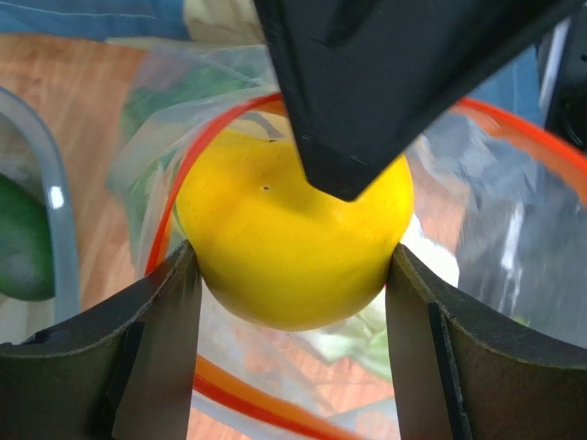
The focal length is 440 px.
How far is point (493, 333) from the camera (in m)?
0.08
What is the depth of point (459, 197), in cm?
37.4
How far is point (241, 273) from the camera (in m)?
0.12
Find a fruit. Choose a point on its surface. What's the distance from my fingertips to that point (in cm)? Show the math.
Where the fingertips would meet: pixel (298, 255), depth ~ 14.9 cm
Fruit: pixel (268, 225), depth ~ 11.9 cm
Ahead = object depth - fingertip depth = 11.9 - 14.9 = -3.0 cm
Right of the fingertips ~ -0.8 cm
Down from the fingertips ~ -1.2 cm
Distance = sqrt(ahead**2 + right**2 + down**2) = sqrt((-3.0)**2 + (-0.8)**2 + (-1.2)**2) = 3.3 cm
